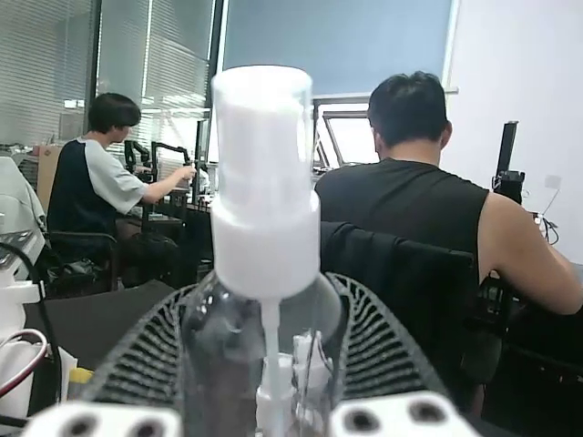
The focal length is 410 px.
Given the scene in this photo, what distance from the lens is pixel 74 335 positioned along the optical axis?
550 mm

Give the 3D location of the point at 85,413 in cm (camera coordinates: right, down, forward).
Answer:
(-3.6, 3.6, 7.4)

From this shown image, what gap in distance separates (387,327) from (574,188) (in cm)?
237.8

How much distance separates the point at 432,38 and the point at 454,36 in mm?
127

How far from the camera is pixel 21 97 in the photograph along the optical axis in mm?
2963

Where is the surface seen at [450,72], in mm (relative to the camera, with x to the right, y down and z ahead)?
(959, -823, 2424)

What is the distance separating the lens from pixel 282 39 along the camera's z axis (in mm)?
3195

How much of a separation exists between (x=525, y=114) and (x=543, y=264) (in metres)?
1.78

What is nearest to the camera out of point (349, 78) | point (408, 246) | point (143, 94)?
point (408, 246)

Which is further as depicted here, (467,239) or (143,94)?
(143,94)

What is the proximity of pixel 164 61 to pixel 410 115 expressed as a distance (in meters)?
3.23

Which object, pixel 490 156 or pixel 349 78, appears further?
pixel 349 78

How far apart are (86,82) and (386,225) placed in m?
3.17

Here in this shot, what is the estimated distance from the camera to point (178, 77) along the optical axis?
3685 millimetres

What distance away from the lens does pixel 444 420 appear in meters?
0.07

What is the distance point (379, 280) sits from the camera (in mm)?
653

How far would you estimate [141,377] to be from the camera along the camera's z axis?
8.9 centimetres

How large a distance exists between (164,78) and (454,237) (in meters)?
3.41

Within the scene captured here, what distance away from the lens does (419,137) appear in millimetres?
868

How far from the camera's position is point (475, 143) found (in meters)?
2.33

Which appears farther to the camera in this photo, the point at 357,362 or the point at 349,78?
the point at 349,78

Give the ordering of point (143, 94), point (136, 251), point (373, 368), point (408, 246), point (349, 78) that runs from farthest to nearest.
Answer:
point (143, 94) → point (349, 78) → point (136, 251) → point (408, 246) → point (373, 368)

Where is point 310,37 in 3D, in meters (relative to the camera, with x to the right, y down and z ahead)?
(0.177, -1.286, 3.038)
